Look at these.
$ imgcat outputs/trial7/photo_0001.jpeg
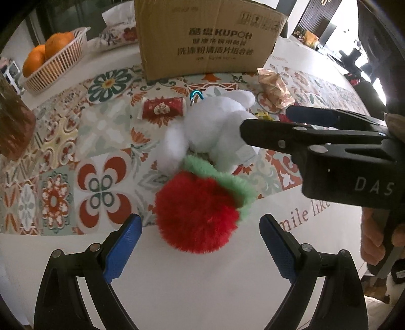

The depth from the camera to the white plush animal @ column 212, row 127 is 148 millimeters.
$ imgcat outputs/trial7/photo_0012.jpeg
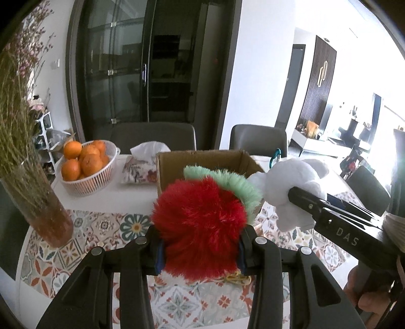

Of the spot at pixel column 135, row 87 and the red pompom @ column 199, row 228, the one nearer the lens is the red pompom @ column 199, row 228.
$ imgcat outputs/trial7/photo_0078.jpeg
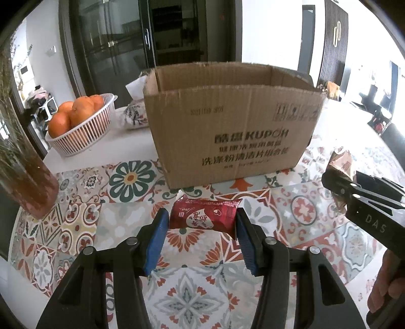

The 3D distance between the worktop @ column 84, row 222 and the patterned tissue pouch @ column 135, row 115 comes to 263 millimeters.
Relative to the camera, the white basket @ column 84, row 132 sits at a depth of 296 millimeters.
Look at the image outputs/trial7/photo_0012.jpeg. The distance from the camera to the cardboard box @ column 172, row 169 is 391 millimeters.
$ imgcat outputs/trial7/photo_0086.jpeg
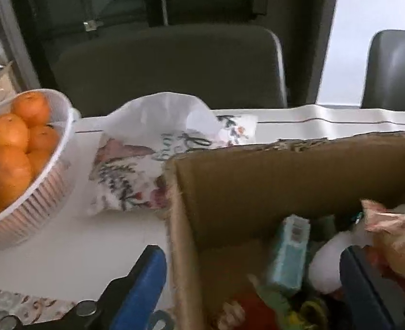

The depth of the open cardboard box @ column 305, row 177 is 222 millimeters.
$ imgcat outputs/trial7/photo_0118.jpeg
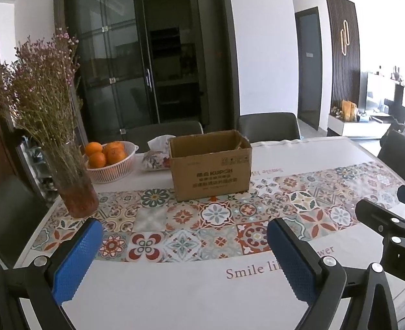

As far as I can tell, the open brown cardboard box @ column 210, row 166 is 551 millimeters from the camera.
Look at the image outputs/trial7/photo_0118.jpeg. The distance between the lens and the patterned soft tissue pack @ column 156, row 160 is 746 millimeters.
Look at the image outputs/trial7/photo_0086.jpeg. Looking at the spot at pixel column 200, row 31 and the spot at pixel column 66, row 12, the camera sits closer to the spot at pixel column 200, row 31.
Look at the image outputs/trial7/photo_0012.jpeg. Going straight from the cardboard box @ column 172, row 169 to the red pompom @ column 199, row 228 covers 317 millimeters.
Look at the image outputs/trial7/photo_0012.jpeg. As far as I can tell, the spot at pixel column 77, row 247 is 268 millimeters from the camera.
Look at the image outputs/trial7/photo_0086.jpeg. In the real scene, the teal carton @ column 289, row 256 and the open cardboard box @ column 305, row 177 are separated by 67 millimeters, point to point.
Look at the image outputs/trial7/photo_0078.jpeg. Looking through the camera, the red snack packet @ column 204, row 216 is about 111 millimeters away.
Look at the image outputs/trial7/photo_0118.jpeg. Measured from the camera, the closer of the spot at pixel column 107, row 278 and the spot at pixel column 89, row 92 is the spot at pixel column 107, row 278.
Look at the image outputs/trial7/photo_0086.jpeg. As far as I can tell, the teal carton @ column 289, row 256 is 229 millimeters from the camera.
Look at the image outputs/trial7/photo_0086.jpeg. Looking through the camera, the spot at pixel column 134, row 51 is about 435 millimeters away.
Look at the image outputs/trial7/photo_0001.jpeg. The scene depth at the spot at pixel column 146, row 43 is 144 millimeters.
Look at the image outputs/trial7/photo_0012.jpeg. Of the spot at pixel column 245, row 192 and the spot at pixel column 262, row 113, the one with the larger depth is the spot at pixel column 262, row 113.
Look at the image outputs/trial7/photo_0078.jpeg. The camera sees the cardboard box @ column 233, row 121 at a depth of 159 millimeters.
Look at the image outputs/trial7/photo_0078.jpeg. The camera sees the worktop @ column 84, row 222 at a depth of 196 millimeters.
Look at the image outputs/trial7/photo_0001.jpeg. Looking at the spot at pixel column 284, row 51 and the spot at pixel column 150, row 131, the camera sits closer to the spot at pixel column 150, row 131.
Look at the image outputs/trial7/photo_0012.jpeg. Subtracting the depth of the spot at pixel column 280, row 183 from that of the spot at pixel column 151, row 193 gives 295 millimeters.
